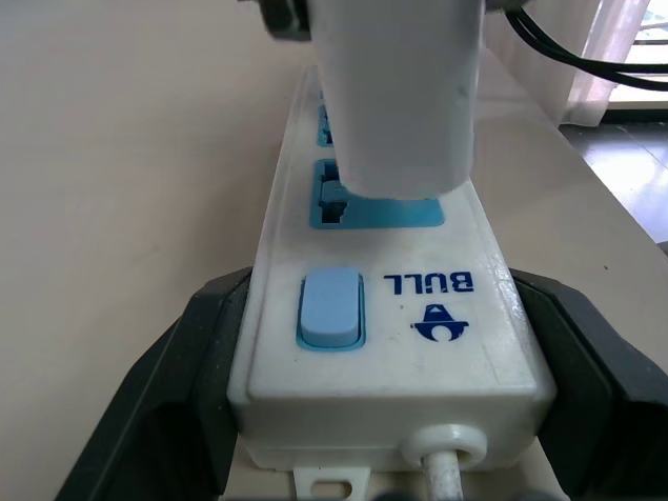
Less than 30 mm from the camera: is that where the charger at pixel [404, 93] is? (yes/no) No
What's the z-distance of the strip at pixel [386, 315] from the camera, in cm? 8.1 cm
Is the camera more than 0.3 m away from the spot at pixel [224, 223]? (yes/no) No
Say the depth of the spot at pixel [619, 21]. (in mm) 1152 mm
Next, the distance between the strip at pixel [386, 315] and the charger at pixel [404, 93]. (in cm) 4.2 cm
